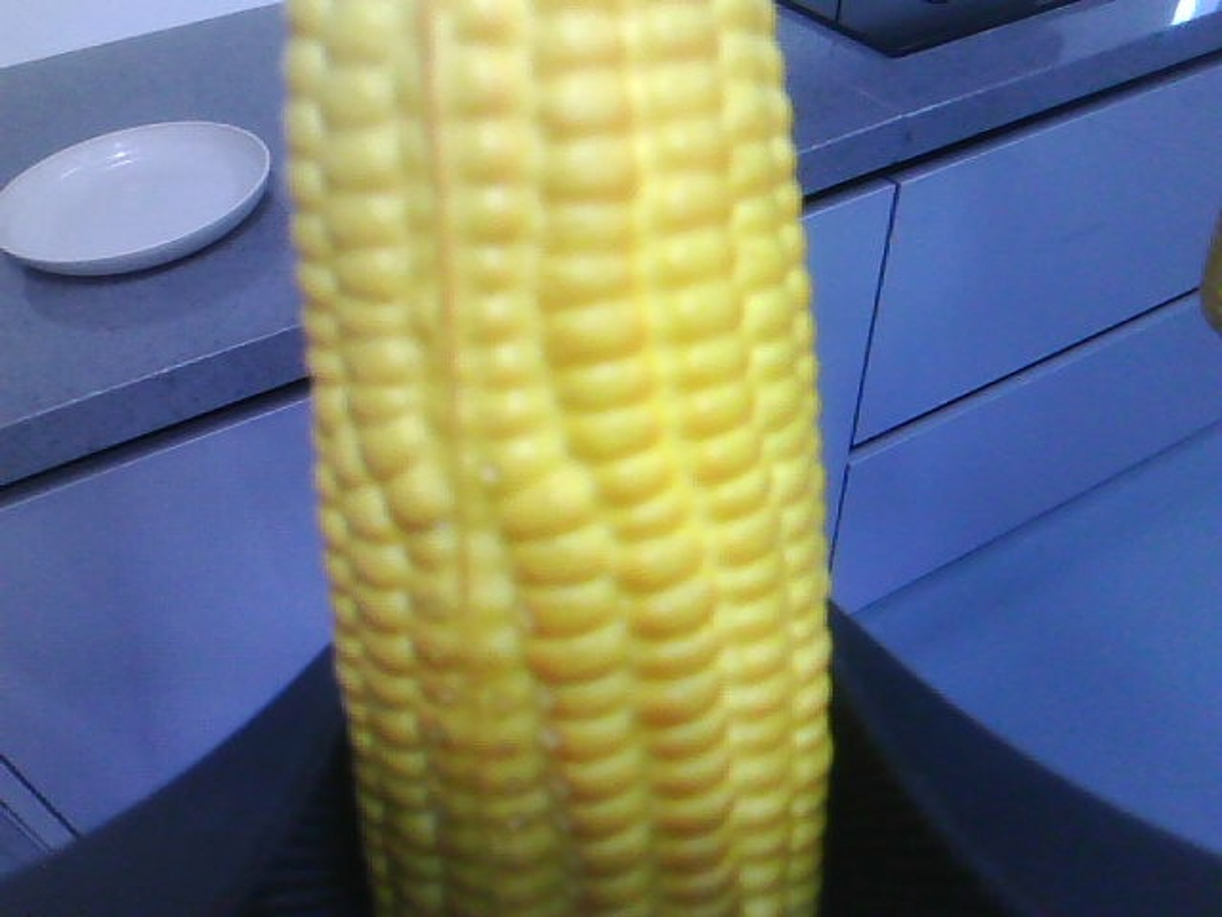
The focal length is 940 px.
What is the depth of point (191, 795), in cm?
7.9
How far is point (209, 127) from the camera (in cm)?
84.8
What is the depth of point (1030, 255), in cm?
90.6
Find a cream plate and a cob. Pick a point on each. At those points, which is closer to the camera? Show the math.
Cream plate: at (134, 199), depth ≈ 79.5 cm
Cob: at (554, 281), depth ≈ 7.2 cm
Comparison: 7.2 < 79.5
Closer to the camera: cob
